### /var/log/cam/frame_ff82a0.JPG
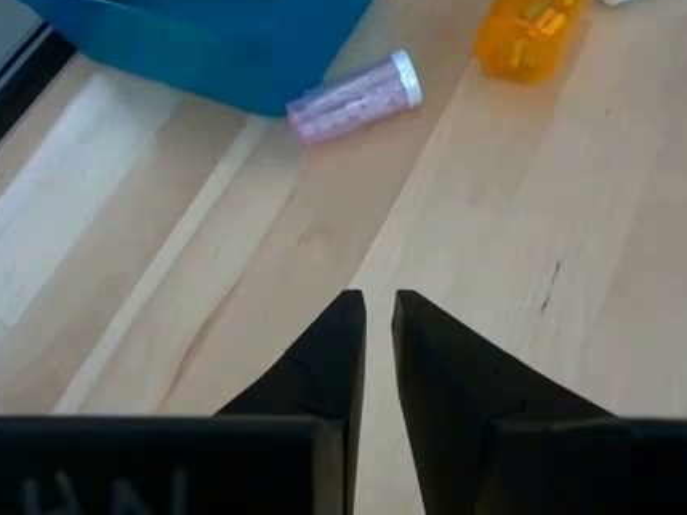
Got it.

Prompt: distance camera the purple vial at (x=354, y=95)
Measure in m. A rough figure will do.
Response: 0.24

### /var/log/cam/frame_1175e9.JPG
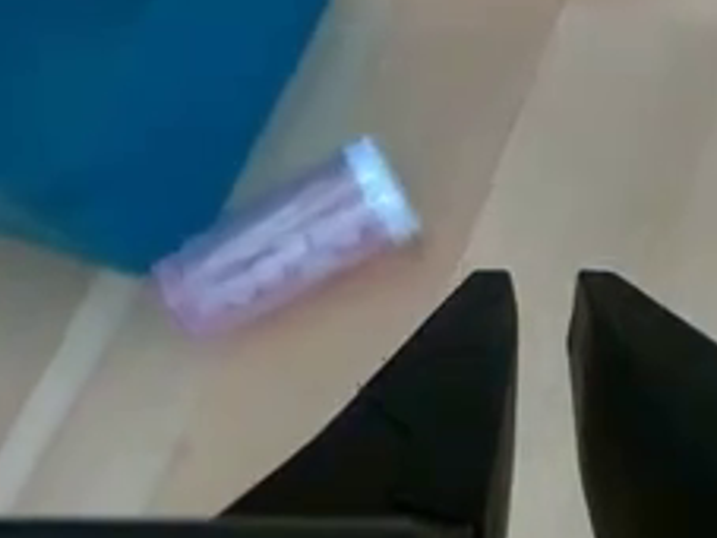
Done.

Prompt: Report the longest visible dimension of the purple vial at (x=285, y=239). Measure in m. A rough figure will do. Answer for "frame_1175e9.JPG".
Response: 0.06

